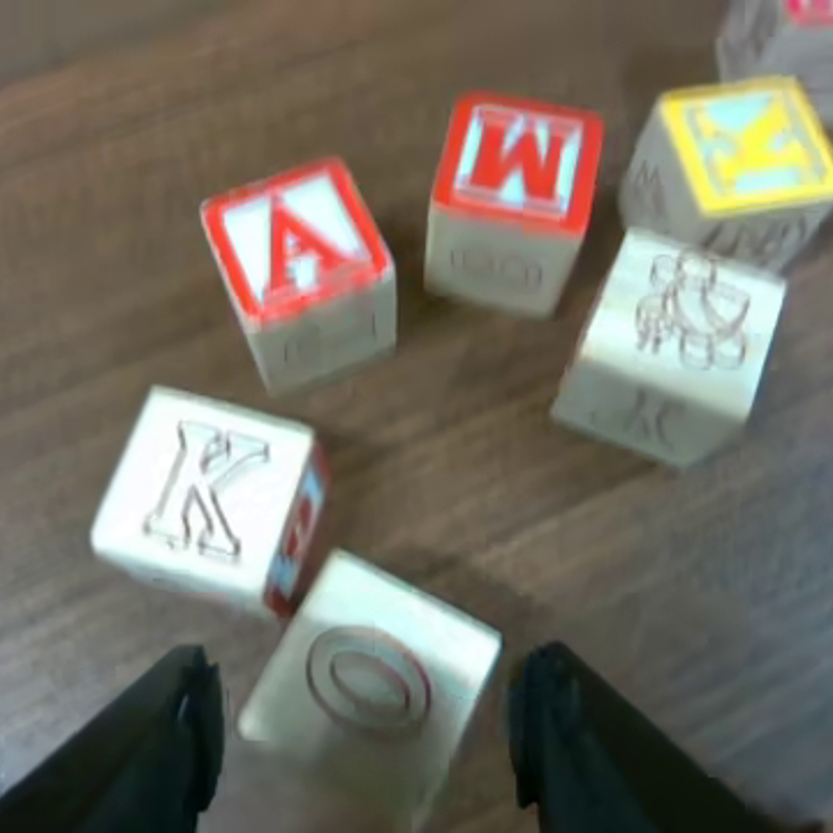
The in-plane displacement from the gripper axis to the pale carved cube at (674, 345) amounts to 5.5cm to the right and 2.4cm up.
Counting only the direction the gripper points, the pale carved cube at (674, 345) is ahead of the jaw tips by 5.9cm.
